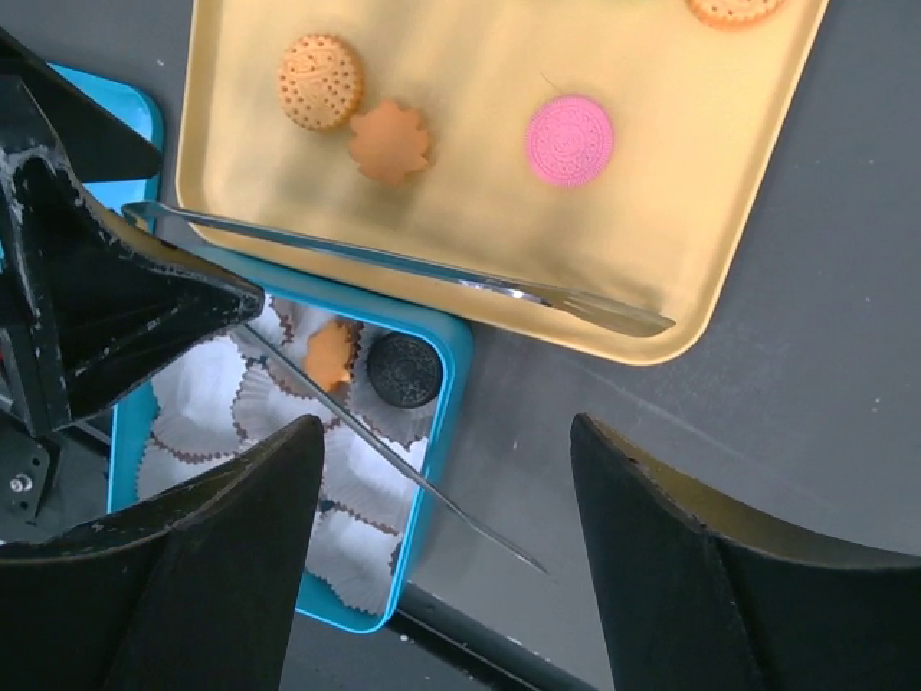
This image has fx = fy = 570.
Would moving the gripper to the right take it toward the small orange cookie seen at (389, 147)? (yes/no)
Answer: No
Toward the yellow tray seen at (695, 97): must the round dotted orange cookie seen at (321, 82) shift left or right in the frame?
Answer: Right
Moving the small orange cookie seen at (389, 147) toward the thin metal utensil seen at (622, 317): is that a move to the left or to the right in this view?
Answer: Right
